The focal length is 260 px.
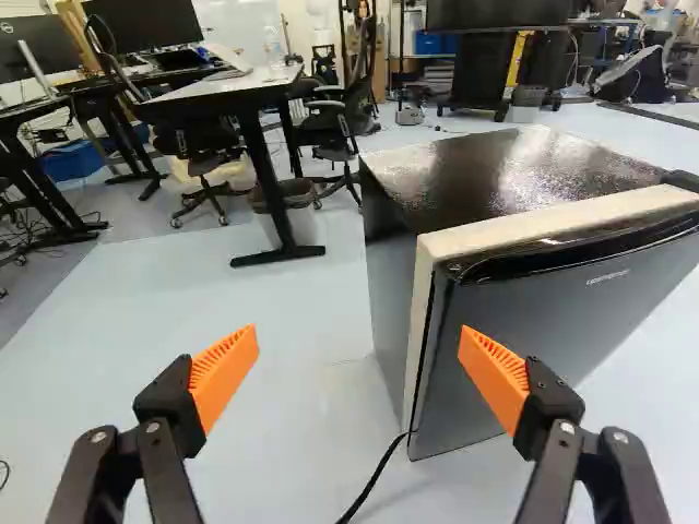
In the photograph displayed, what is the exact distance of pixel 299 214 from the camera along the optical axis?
1.451m

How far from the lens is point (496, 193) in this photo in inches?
15.61

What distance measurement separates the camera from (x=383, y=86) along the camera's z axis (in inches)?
171.67

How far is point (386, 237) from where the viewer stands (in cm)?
48.8

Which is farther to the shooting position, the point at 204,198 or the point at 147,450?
the point at 204,198

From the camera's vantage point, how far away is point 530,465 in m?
0.768

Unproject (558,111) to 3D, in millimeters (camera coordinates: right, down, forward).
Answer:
(2780, -2268, 3589)

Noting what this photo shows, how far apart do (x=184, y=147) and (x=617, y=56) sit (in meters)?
6.288

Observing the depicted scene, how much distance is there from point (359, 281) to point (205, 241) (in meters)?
1.172

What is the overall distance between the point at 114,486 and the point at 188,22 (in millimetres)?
2381

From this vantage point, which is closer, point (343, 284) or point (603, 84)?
point (343, 284)

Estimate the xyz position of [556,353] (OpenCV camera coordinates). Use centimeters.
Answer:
(36.5, 14.9, 48.1)

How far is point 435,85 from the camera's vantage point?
412.1cm

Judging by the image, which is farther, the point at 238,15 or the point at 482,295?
the point at 238,15

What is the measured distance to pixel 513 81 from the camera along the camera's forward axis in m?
3.563

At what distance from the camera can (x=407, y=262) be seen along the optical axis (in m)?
0.401

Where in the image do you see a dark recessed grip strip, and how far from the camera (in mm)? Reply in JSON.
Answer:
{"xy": [579, 253], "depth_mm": 307}

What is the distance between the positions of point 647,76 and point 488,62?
232.6 centimetres

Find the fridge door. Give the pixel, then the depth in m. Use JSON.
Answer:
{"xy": [567, 328], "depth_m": 0.419}
